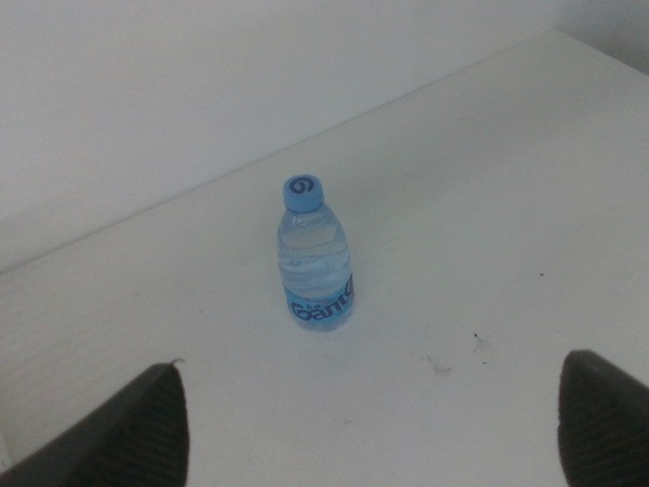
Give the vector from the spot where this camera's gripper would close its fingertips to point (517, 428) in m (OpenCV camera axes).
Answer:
(0.145, 0.121, 0.370)

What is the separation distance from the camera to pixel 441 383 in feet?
1.722

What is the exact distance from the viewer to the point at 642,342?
0.522m

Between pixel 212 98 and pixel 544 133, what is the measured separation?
38.8 cm

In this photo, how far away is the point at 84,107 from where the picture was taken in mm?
617

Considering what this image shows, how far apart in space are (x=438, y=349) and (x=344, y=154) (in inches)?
11.75

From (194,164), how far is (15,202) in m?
0.187

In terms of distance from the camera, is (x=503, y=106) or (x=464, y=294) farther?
(x=503, y=106)

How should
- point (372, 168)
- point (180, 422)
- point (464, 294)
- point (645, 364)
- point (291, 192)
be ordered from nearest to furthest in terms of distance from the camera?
point (180, 422) → point (291, 192) → point (645, 364) → point (464, 294) → point (372, 168)

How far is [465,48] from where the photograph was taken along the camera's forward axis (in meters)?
0.817

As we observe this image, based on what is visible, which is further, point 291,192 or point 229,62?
point 229,62

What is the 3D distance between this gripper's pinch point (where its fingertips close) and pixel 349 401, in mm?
423

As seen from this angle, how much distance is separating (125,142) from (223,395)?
0.959 ft

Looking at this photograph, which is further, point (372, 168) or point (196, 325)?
point (372, 168)

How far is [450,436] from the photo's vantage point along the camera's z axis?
493 millimetres

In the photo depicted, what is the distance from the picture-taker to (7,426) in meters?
0.562

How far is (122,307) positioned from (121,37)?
26.3 cm

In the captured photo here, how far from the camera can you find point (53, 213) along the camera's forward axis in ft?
2.222

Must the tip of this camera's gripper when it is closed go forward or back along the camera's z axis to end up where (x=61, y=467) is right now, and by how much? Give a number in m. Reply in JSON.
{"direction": "back", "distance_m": 0.037}

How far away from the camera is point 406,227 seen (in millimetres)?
653

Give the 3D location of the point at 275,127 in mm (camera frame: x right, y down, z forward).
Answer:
(-59, -140, 746)

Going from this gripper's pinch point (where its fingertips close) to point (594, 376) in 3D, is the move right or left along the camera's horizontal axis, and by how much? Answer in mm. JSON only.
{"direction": "right", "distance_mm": 34}

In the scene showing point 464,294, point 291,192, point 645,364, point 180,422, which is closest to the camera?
point 180,422

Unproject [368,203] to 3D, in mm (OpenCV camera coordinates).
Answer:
(49, -45, 686)

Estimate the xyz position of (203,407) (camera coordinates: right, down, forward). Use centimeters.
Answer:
(-10.6, 14.5, 54.6)

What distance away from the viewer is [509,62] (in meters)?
0.831

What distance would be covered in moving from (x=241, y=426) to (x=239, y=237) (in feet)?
0.737
